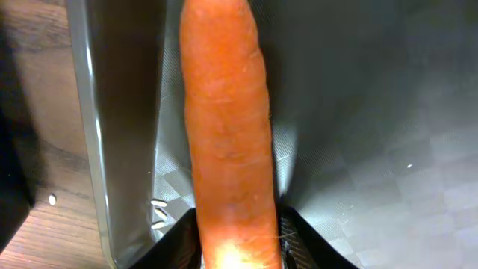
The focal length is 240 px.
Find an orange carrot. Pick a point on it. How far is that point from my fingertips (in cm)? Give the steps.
Where the fingertips would meet: at (238, 220), depth ≈ 9.5 cm
Orange carrot: at (228, 124), depth ≈ 6.4 cm
Ahead = object depth - fingertip depth = 6.4 - 9.5 = -3.1 cm
Right of the fingertips ≈ -0.2 cm
Down from the fingertips ≈ -3.6 cm
Distance = √(ahead² + right² + down²) = √((-3.1)² + (-0.2)² + (-3.6)²) = 4.8 cm
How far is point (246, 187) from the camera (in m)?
0.071
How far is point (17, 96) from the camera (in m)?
0.082
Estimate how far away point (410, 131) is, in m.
0.071
